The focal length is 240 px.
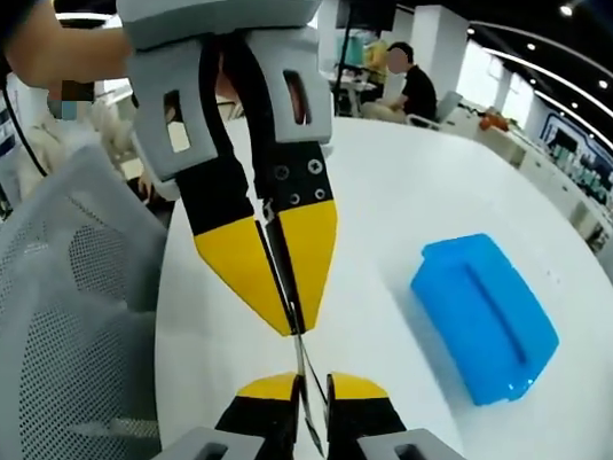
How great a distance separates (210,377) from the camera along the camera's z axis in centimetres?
15.2

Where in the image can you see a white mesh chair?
(45, 328)

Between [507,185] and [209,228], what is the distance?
2.588 feet

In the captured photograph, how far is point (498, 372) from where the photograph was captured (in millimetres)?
117

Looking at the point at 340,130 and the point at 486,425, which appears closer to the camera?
the point at 486,425

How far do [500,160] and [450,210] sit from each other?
2.346 ft

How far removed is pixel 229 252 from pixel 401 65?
2045 mm

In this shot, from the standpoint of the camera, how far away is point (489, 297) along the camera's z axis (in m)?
0.22

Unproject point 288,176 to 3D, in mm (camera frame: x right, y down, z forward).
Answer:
(-6, -18, 79)

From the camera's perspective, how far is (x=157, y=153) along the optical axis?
0.216 feet

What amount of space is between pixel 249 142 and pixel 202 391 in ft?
1.54

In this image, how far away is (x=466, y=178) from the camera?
488mm

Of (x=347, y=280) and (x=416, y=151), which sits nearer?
(x=347, y=280)

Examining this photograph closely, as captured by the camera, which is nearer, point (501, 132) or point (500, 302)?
point (500, 302)

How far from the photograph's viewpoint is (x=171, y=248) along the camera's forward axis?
9.86 inches

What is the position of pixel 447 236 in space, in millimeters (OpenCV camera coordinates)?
(202, 6, 306)

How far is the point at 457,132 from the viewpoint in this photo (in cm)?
258.6

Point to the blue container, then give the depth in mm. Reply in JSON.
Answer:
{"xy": [484, 319], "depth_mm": 203}

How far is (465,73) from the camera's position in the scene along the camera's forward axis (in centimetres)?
338.1
